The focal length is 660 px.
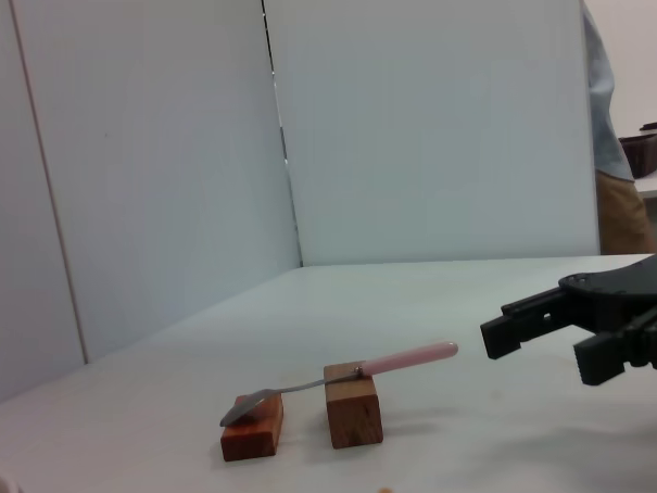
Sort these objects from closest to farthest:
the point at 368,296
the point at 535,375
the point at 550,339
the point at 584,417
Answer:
the point at 584,417 → the point at 535,375 → the point at 550,339 → the point at 368,296

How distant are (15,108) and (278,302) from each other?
13.18 inches

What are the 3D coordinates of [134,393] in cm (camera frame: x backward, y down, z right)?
(-51.9, 11.6, -15.2)

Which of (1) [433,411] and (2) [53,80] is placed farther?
(2) [53,80]

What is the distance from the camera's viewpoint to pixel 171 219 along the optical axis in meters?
0.716

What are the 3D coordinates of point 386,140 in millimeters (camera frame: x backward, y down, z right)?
(-841, -135, 73)

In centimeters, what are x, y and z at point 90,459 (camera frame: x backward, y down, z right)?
(-41.0, 13.2, -14.7)

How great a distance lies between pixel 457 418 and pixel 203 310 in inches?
17.10

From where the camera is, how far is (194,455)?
39.3cm

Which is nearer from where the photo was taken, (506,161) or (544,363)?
(544,363)

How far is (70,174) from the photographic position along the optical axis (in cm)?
60.1

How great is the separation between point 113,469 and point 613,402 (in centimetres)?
29.2

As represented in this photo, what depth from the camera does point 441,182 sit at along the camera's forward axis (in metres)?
0.823

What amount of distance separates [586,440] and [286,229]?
617 mm

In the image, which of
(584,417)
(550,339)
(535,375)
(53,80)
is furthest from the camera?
(53,80)

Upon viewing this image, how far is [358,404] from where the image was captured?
0.360m

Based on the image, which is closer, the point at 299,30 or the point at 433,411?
the point at 433,411

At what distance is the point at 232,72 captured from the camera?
81.4cm

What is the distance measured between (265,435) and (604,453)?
17.6cm

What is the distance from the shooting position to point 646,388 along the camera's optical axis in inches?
15.43

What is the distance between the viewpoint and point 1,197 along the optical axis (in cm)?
54.2

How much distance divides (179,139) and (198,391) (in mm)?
328

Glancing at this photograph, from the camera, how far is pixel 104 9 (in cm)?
63.9
